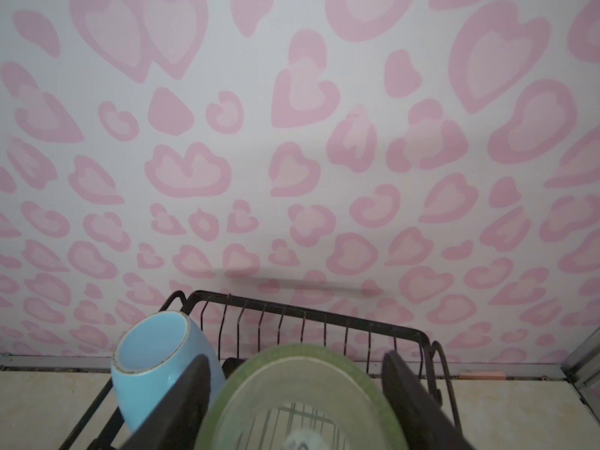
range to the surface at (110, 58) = 231 mm.
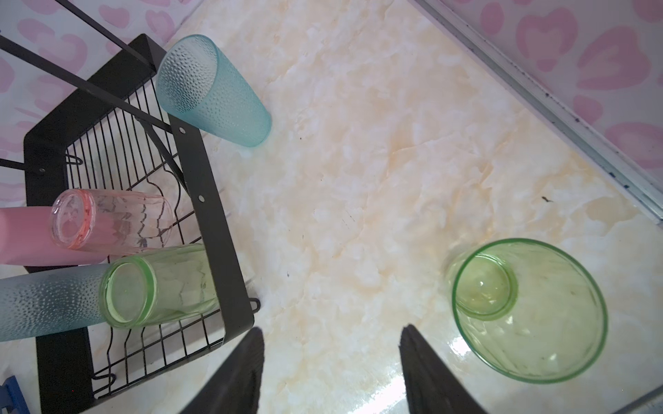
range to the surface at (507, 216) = 233 mm.
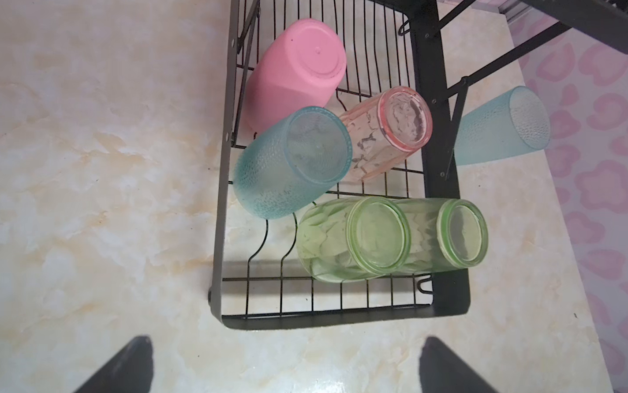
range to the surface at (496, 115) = 391 mm.
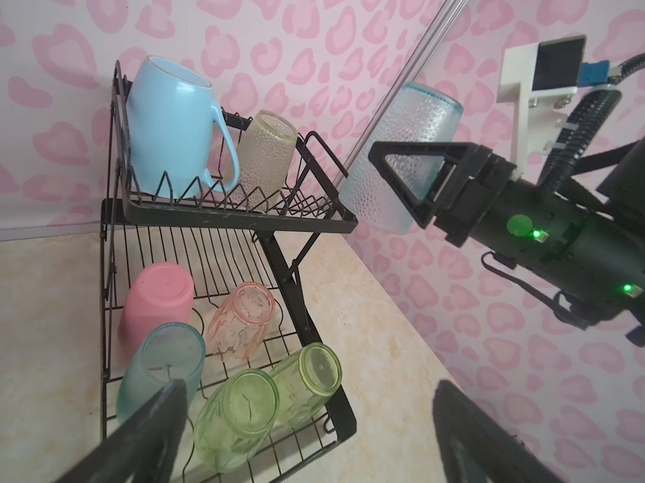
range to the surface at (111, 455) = 60 mm.
